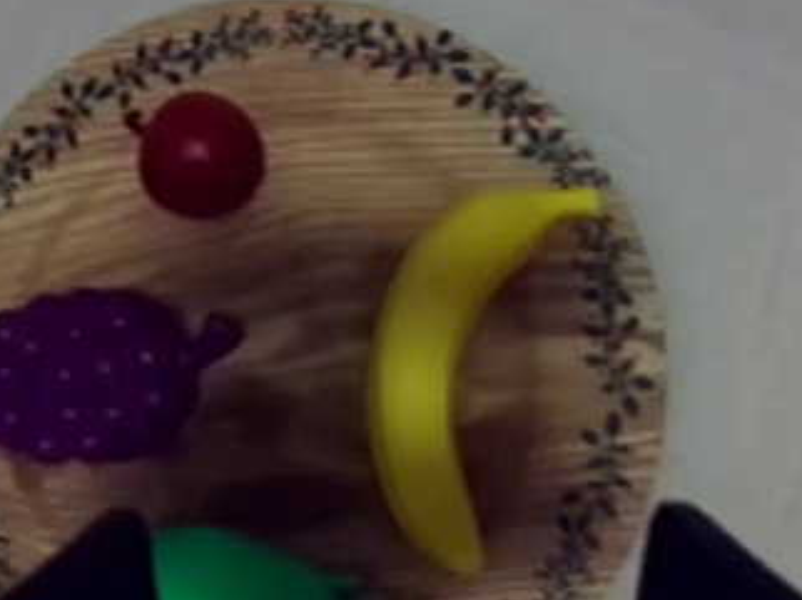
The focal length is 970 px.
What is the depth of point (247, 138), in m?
0.342
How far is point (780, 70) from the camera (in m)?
0.383
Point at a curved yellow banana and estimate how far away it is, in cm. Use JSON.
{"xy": [432, 377], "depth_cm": 32.9}
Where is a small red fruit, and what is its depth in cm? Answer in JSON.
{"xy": [200, 153], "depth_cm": 33.2}
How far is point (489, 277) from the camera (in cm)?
33.7
